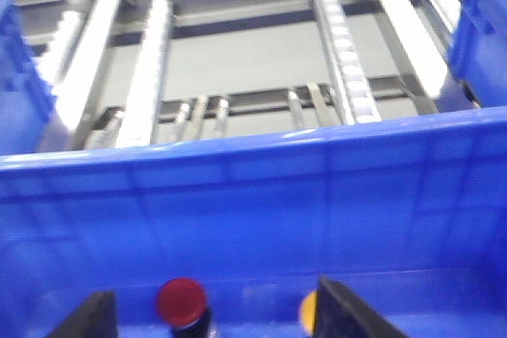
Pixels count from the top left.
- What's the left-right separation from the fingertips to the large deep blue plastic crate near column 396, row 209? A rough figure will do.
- Right 5 in
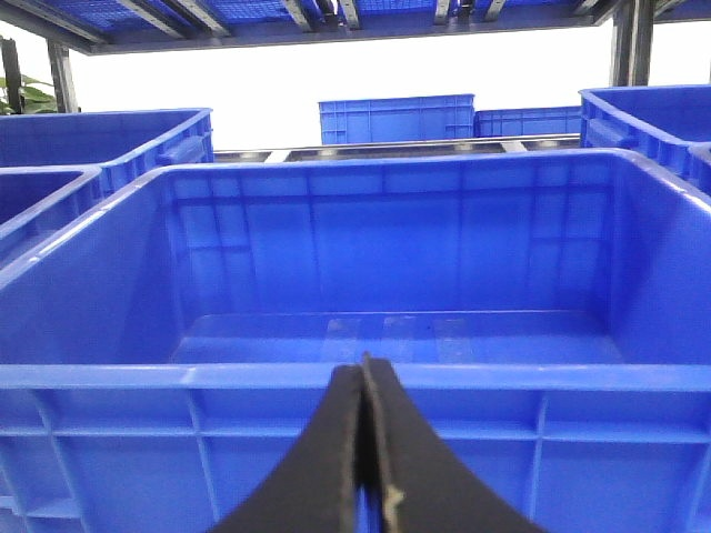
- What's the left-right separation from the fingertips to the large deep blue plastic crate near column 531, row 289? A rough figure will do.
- Right 7 in
